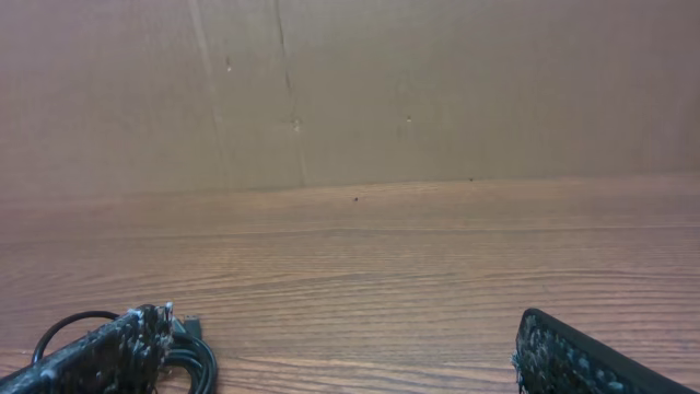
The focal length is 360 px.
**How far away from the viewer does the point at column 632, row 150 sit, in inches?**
21.9 in

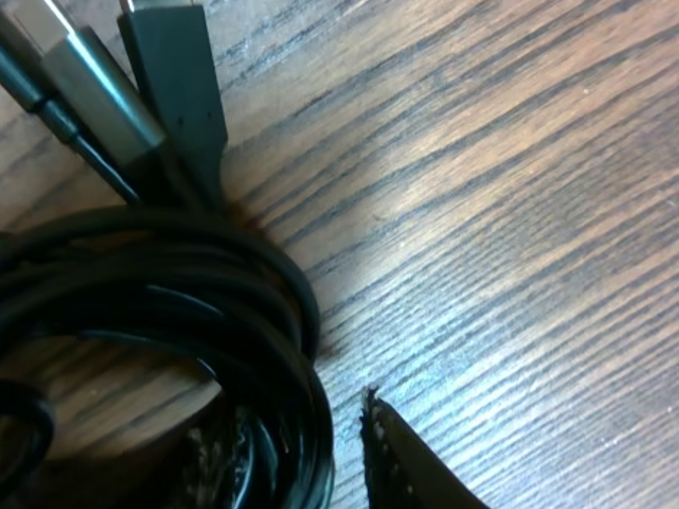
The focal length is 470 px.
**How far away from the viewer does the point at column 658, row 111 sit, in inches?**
4.4 in

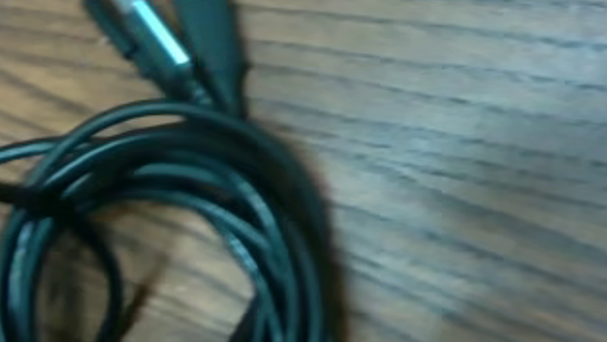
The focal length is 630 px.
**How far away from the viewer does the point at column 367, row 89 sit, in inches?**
6.2 in

